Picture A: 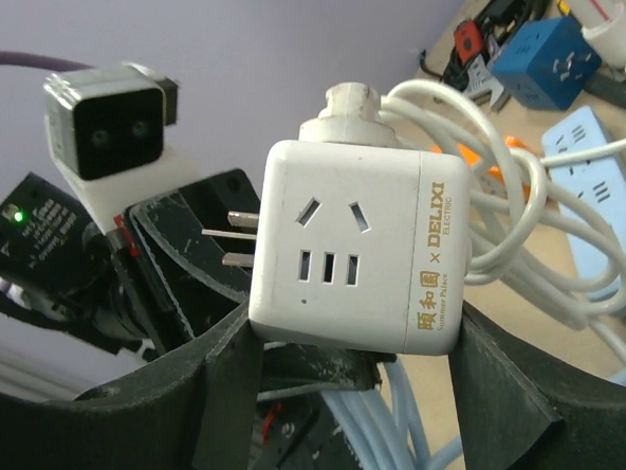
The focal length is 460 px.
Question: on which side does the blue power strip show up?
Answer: Right.

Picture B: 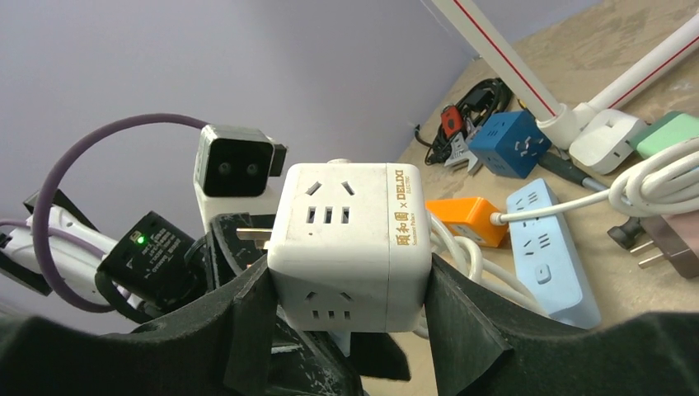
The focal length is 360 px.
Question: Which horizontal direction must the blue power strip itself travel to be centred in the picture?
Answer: Left.

